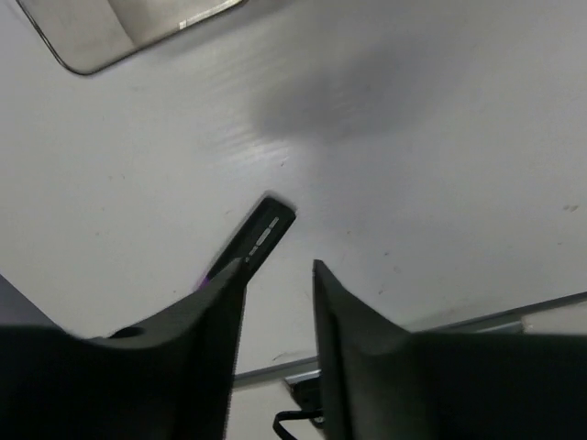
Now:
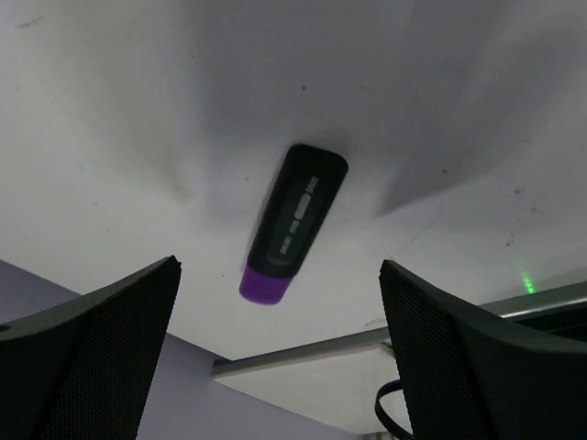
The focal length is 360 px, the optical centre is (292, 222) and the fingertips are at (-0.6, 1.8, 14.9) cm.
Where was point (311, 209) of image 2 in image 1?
[268, 239]
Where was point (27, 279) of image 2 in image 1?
out of view
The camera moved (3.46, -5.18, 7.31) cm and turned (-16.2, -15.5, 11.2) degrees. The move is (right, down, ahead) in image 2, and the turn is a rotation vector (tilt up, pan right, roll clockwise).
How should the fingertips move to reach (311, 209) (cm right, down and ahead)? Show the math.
Match in image 1: (268, 239)
Lens distortion: small
With the camera's turn undone = (268, 239) rotated by (16.2, 15.5, -11.2) degrees = (361, 130)
Parallax in y = 130 - 209 = -79 px
Pixels from centre = 130 - 222 = -92 px
Depth = (focal length * move down - pixels from centre * move ahead) / parallax = (360 * (-5.18) - (-92) * 7.31) / (-79) = (-1864.8 - (-672.52)) / (-79) = -1192.28 / (-79) = 15.1 cm
Right of the camera = (x - centre x) * depth / focal length = (311 - 292) * 15.1 / 360 = 0.8 cm
Down from the camera = (y - centre y) * depth / focal length = (209 - 222) * 15.1 / 360 = -0.5 cm
Offset = (right, down, depth) - fingertips = (0.8, -0.5, 15.1) - (-0.6, 1.8, 14.9) = (1.4, -2.3, 0.2) cm
If I closed now, would that point be between the fingertips? no
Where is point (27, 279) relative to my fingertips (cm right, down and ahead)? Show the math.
Match in image 1: out of view, so can't triangulate
Depth by eye: about 26.1 cm
Right of the camera: about -19.5 cm
Down from the camera: about 4.2 cm
Offset = (right, down, depth) - fingertips = (-19.5, 4.2, 26.1) - (-0.6, 1.8, 14.9) = (-18.9, 2.4, 11.2) cm
If I closed now, would that point be between the fingertips? no
